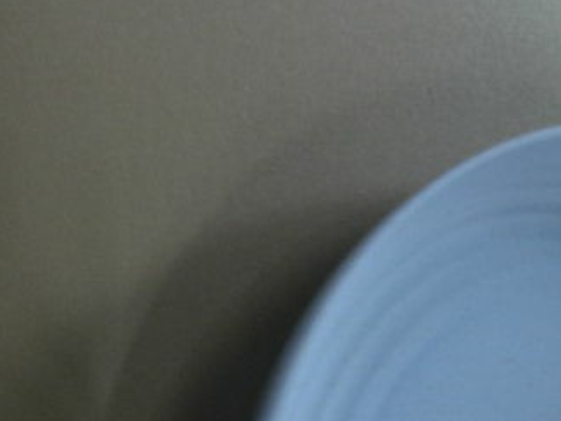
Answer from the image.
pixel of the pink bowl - no pink bowl in view
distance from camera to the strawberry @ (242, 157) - strawberry not found
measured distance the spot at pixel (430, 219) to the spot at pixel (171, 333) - 7.1 centimeters
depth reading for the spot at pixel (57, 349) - 17.0 centimeters
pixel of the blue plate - (515, 406)
